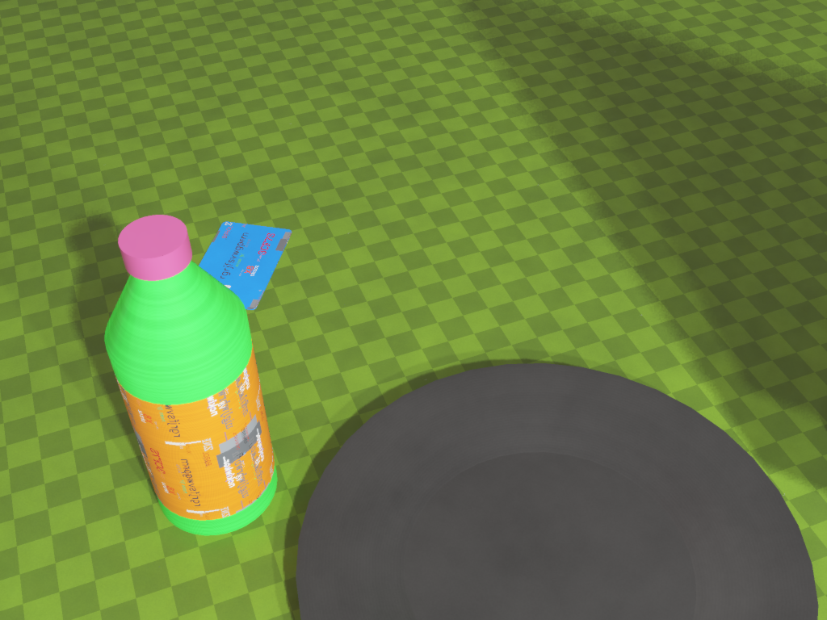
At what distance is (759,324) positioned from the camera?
64.4cm

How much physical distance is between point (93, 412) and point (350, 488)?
177 mm

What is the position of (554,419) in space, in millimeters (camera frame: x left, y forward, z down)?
(-83, 576, 65)

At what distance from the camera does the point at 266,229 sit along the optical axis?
0.72m

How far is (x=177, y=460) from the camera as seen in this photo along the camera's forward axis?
48.7cm

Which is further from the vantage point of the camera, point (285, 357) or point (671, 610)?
point (285, 357)

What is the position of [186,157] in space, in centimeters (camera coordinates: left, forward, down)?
(18.3, 78.9, -12.4)

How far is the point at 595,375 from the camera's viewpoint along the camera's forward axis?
587 mm

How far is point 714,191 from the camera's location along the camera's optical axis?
0.75m

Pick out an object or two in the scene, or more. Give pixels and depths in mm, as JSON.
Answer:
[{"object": "card", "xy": [245, 258], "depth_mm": 697}]

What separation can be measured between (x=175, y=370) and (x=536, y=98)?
0.50 metres

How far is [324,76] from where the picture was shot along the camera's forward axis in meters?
0.88

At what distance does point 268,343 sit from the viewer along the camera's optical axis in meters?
0.64

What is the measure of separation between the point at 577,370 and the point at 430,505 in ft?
0.41

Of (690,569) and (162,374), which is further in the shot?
(690,569)

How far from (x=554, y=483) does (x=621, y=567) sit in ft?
0.20

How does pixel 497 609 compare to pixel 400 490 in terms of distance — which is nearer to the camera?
pixel 497 609

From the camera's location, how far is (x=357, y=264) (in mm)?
692
